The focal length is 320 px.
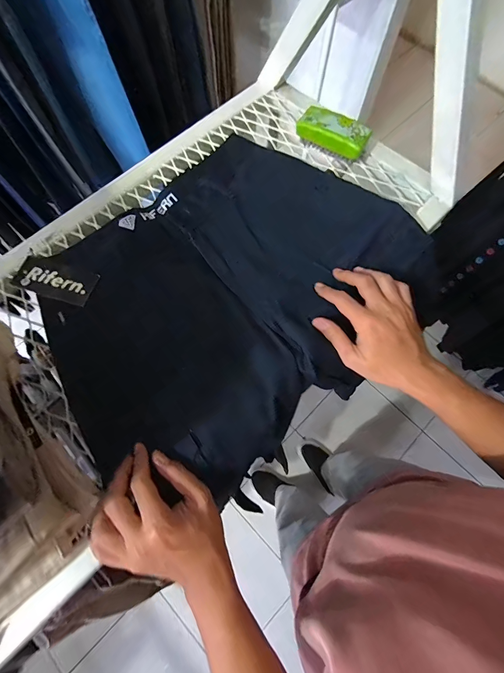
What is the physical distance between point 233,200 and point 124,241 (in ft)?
0.54

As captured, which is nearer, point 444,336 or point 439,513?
point 439,513

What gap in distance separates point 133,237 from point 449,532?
483 millimetres

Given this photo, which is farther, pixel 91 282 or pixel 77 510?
pixel 91 282

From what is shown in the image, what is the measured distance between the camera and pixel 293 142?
1.701 feet

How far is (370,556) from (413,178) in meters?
0.51

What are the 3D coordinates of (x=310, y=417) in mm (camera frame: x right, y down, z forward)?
(261, 359, 1428)

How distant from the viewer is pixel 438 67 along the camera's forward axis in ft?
1.23

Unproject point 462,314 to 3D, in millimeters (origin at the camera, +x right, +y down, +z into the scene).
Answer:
(848, -89, 1304)

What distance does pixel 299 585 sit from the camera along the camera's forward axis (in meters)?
0.53

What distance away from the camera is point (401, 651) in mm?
208

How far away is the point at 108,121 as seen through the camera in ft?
3.69

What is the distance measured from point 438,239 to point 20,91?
1.35 meters

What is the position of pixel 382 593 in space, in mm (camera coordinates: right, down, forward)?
(107, 211, 265)

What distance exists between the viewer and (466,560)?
0.782 feet

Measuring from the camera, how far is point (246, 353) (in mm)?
399

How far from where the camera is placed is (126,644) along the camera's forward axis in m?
1.20

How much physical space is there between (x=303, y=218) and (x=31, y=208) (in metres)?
1.10

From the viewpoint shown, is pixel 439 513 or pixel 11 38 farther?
pixel 11 38

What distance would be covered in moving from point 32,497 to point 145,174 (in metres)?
0.45

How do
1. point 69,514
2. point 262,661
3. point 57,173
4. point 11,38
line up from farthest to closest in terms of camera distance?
point 57,173 → point 11,38 → point 262,661 → point 69,514

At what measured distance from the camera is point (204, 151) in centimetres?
51.5

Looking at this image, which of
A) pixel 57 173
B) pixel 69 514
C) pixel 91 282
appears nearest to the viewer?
pixel 69 514
